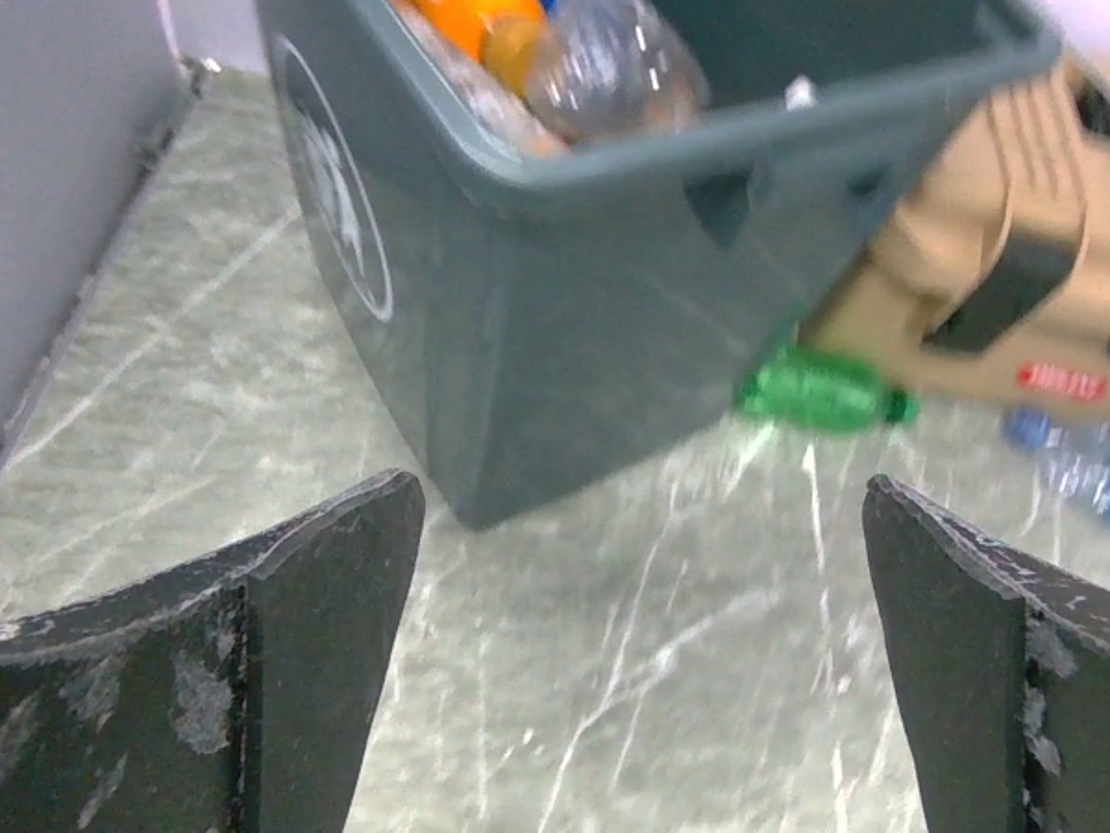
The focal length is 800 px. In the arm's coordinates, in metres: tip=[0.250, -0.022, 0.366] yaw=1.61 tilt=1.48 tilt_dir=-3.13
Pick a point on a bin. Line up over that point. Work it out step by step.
Bin: pixel (568, 291)
Where the gripper would land: (476, 774)
Gap right in the image ≈ -0.008 m, after correcting for the viewing angle (in raw pixels, the point is right of the landing spot)
Gap up in the image ≈ 0.115 m
Image right, in the arm's axes = (cos(yaw), sin(yaw)) = (cos(1.61), sin(1.61)) = (-0.039, 0.999)
Image up, in the arm's axes = (-sin(yaw), cos(yaw)) = (-0.999, -0.039)
Move = gap right · image right + gap up · image up = -0.008 · (-0.039, 0.999) + 0.115 · (-0.999, -0.039) = (-0.115, -0.012) m
New position = tip + move = (0.250, -0.022) + (-0.115, -0.012) = (0.135, -0.034) m
Length of the move = √((-0.115)² + (-0.012)²) = 0.116 m
Already lined up (within 0.02 m)? 0.116 ≥ 0.02, so no
